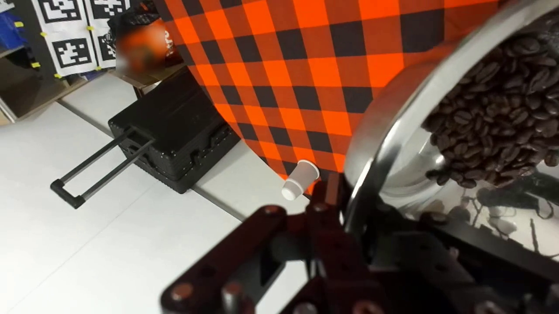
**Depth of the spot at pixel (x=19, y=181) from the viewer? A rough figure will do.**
61 in.

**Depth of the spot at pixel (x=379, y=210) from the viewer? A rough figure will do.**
5 in.

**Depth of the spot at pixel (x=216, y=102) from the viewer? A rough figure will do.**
25 in.

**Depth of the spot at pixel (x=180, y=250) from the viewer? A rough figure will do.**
54 in.

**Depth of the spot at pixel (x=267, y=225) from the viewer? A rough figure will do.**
5 in.

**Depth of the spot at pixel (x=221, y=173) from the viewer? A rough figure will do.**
66 in.

